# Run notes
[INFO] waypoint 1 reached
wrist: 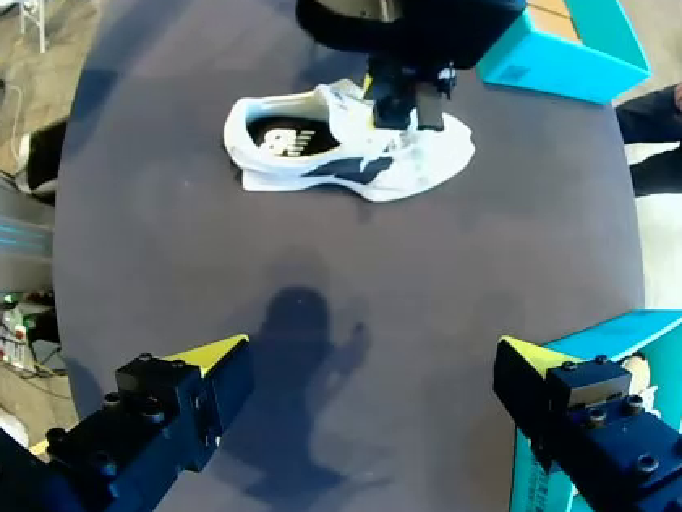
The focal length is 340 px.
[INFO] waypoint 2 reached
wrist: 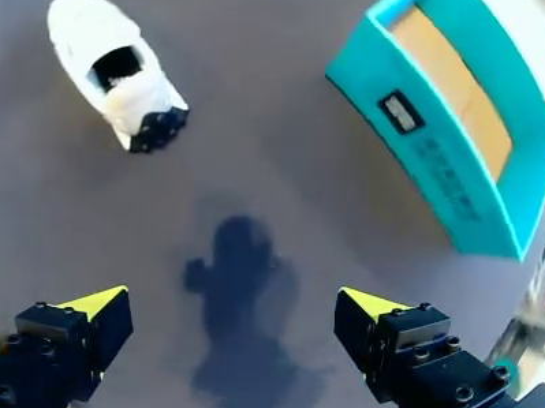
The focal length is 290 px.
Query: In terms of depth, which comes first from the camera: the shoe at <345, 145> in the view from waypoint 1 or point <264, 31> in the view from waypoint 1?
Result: shoe at <345, 145> in the view from waypoint 1
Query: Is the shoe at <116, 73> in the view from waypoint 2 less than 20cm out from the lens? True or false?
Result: False.
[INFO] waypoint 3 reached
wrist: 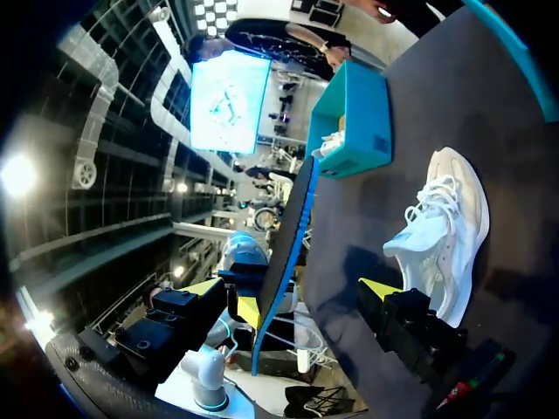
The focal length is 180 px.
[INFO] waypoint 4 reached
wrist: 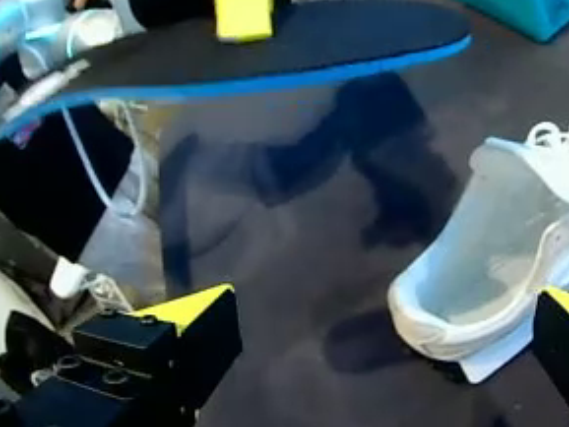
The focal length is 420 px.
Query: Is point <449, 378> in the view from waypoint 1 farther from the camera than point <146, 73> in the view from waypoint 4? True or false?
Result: True.
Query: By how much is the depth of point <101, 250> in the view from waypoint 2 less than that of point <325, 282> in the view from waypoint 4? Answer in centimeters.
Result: 13.8
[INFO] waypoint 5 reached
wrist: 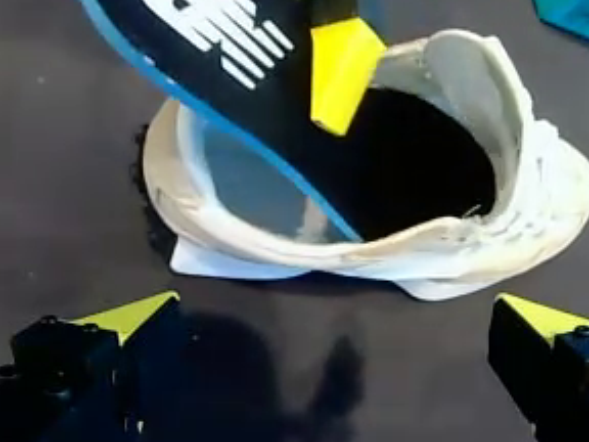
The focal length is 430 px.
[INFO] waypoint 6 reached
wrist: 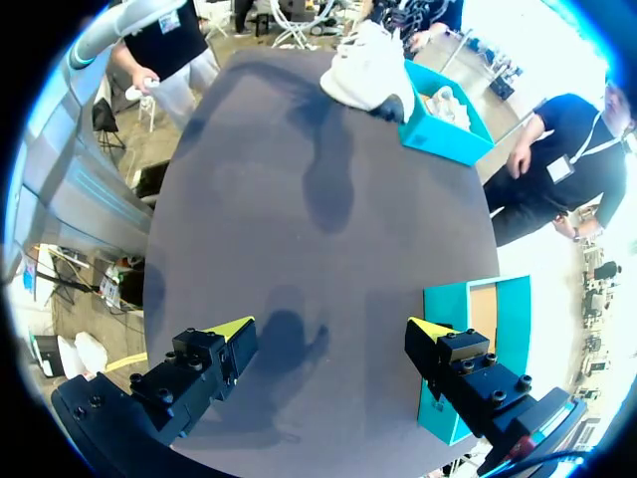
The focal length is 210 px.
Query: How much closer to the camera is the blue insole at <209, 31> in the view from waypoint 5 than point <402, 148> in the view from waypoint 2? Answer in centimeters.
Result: 25.8
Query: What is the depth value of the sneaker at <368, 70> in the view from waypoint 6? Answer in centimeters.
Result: 15.4
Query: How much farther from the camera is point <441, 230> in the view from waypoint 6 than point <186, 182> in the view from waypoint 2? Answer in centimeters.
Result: 15.8
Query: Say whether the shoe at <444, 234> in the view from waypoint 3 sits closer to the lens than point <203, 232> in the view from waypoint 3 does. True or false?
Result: True.
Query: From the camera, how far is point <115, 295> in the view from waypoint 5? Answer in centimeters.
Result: 23.9
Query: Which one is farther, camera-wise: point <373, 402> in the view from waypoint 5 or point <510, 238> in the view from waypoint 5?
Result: point <373, 402> in the view from waypoint 5
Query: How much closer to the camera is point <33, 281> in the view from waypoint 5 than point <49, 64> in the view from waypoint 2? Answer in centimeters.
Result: 6.7
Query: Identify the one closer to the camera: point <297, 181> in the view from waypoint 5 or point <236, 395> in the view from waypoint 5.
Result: point <297, 181> in the view from waypoint 5
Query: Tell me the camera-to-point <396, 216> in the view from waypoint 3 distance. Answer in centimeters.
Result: 37.4
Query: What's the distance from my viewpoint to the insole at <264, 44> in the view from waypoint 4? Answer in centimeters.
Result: 15.6
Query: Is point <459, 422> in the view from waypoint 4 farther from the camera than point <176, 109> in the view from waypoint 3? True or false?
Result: False.
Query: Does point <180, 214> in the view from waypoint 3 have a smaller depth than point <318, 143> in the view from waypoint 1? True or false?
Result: False.
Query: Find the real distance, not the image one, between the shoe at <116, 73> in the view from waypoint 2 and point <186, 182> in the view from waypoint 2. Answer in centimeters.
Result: 16.4
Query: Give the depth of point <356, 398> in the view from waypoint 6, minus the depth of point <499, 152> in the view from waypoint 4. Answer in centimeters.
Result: 14.8
